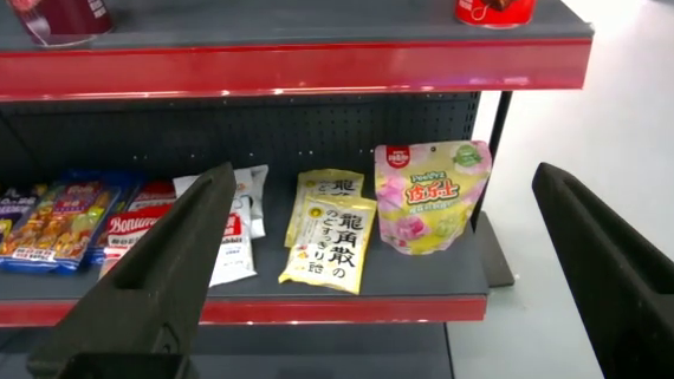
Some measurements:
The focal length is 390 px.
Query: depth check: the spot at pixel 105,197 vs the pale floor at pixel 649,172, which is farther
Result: the pale floor at pixel 649,172
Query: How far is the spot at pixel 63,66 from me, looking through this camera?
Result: 33.8 cm
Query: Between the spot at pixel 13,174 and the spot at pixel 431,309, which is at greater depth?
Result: the spot at pixel 13,174
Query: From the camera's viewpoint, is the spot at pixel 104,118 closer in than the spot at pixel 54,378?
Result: no
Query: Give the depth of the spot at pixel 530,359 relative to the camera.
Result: 102.9 cm
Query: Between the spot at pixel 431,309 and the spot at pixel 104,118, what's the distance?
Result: 68.1 cm
